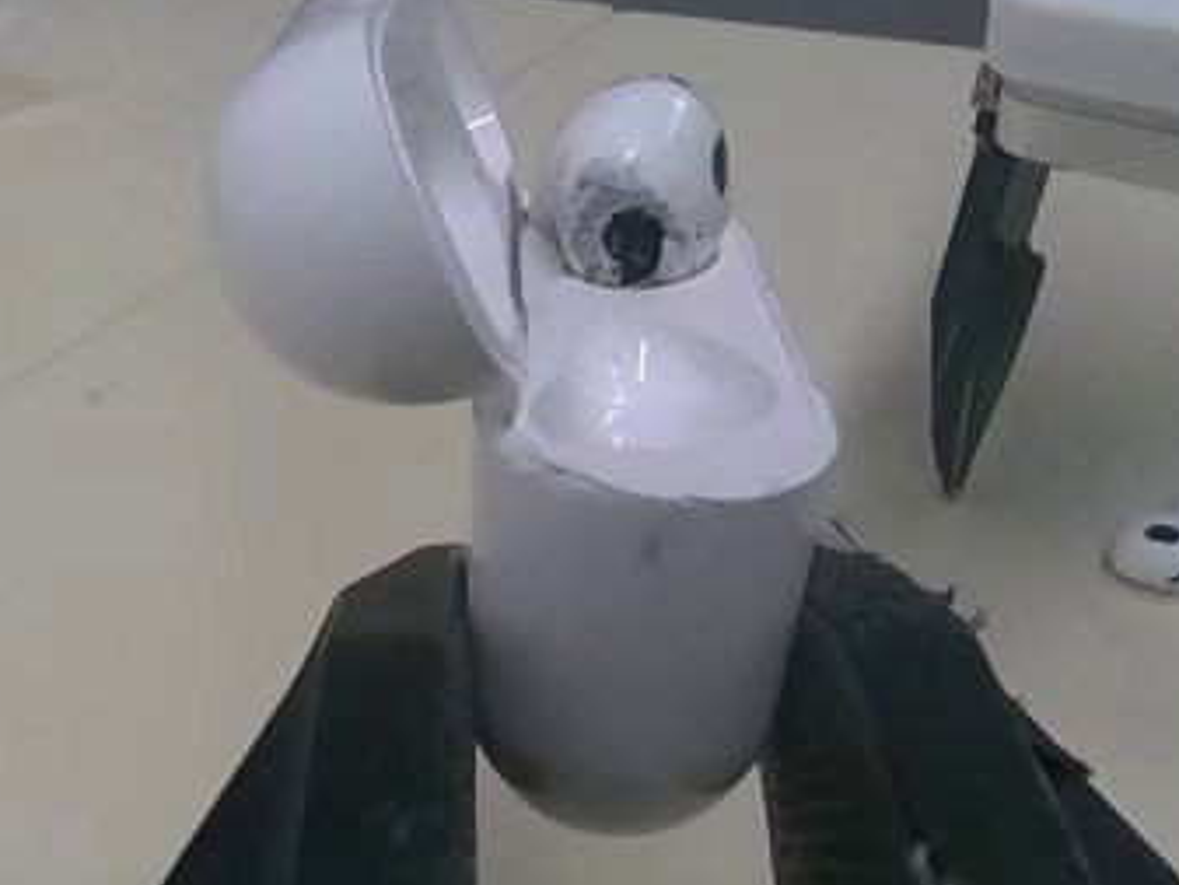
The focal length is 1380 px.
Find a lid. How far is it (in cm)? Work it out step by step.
Pixel: (365, 201)
Edge pixels: (299, 10), (430, 402)
Apparent span = √((430 - 299)² + (402 - 10)²) = 413 px
True span ≈ 2.3 cm
Depth = focal length · true span / apparent span = 1380 · 2.3 / 413 = 7.7 cm
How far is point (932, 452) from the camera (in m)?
0.290
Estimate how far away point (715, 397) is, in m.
0.075
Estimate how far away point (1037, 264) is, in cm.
26.1
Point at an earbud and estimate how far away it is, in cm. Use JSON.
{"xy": [645, 204], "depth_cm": 7.9}
